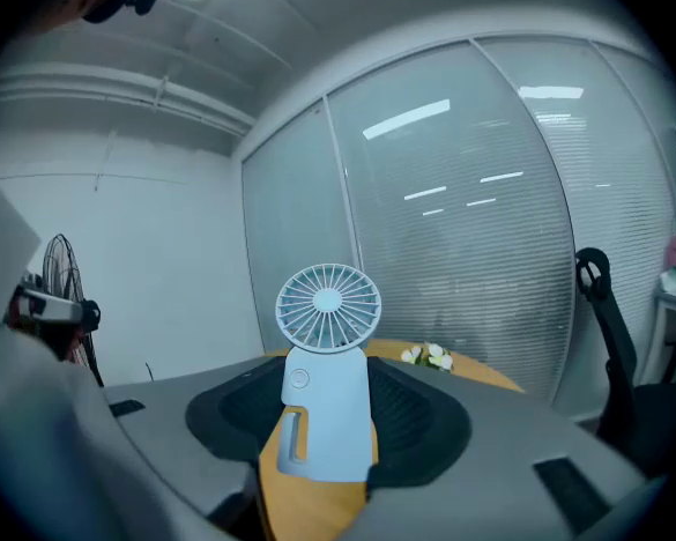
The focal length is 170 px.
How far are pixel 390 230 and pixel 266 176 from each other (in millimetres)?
1222

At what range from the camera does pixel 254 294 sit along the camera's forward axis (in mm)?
1584

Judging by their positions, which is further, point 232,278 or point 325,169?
point 232,278

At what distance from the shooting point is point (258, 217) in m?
1.48

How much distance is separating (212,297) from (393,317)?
1549mm

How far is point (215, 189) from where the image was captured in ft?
5.15

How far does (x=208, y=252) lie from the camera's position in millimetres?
1444

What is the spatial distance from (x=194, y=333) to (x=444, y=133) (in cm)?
225.3

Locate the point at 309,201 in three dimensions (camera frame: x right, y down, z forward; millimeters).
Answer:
(-196, -475, 1147)

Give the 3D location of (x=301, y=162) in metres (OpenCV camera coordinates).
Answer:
(-0.269, -0.808, 1.166)

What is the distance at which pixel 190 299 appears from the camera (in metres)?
1.24

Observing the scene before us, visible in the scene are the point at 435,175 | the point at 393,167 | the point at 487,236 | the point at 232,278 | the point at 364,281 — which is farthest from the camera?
the point at 232,278

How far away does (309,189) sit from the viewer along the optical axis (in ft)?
3.75

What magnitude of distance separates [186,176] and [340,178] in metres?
1.66

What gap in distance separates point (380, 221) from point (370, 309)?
2.858ft

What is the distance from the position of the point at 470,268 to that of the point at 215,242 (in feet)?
6.63

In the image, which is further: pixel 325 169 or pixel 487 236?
pixel 325 169

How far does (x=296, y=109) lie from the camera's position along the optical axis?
1.16 m

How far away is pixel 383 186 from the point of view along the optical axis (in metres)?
0.88

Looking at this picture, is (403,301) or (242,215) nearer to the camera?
(403,301)

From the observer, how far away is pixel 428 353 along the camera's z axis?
0.35 metres

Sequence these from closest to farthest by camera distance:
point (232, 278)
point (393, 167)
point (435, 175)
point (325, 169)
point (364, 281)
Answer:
1. point (364, 281)
2. point (435, 175)
3. point (393, 167)
4. point (325, 169)
5. point (232, 278)

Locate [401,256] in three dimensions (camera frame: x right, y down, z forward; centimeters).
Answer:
(32.2, -7.3, 86.1)
